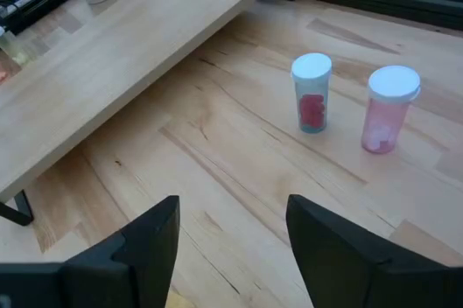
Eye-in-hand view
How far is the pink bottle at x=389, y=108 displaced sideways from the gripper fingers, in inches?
Right by 3.9 in
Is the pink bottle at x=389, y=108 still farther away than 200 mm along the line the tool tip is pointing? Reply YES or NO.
NO
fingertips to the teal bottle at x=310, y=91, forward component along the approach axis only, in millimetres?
About 111 mm
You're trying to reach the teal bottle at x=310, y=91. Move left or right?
Right
